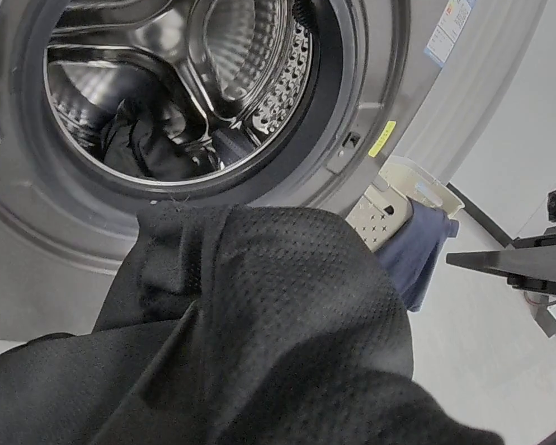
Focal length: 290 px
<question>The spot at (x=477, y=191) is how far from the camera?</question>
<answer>2158 mm</answer>
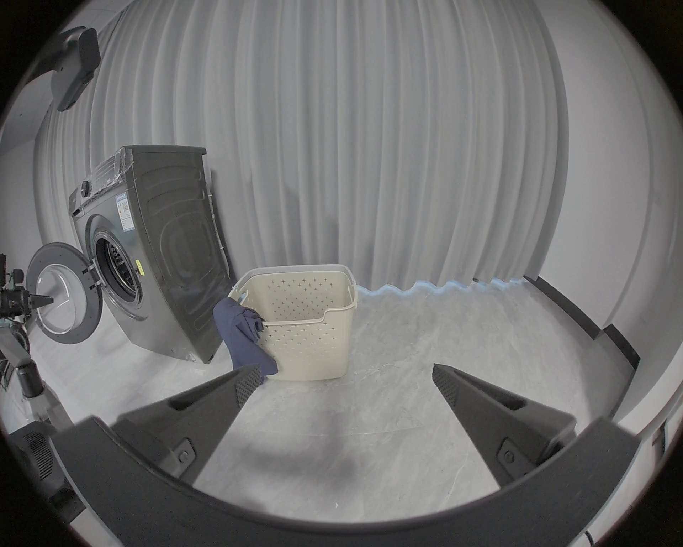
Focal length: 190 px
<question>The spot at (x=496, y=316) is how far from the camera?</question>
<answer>867 mm</answer>
